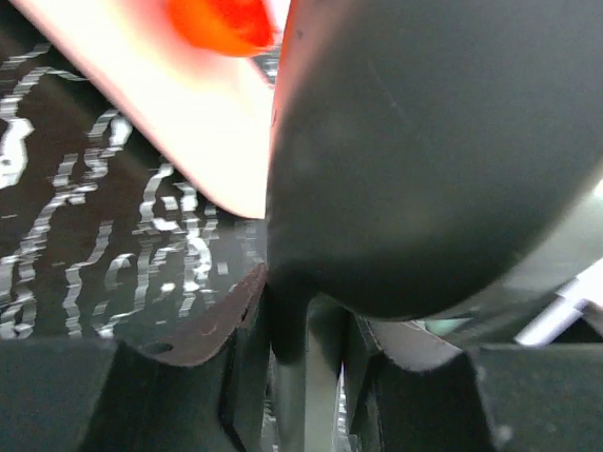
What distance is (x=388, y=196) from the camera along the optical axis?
0.210 ft

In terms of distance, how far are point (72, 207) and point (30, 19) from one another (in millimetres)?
134

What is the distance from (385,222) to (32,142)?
26.0cm

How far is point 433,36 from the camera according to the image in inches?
2.19

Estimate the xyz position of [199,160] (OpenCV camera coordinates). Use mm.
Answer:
(-81, -52, 328)

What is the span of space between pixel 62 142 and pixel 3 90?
4.1 centimetres

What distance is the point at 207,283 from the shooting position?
327 mm

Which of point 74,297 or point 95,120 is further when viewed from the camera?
point 95,120

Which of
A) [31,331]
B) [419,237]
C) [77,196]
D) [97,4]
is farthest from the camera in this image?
[97,4]

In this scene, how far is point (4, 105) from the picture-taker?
24.4cm

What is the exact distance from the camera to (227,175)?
349 mm

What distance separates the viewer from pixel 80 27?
0.895 ft

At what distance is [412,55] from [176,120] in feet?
0.955

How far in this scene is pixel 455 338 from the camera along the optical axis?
0.228 m

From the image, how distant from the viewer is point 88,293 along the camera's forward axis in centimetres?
24.7

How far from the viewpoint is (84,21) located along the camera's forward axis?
277mm

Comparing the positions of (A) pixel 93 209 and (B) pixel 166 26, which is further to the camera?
(B) pixel 166 26

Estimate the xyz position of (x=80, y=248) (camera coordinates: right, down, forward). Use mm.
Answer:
(-135, 14, 252)

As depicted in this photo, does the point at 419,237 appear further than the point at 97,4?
No

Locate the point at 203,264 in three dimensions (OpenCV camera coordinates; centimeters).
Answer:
(-7.8, 3.1, 33.0)

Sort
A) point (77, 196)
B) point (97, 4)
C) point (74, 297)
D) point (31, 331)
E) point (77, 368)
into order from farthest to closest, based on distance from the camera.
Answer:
point (97, 4)
point (77, 196)
point (74, 297)
point (31, 331)
point (77, 368)
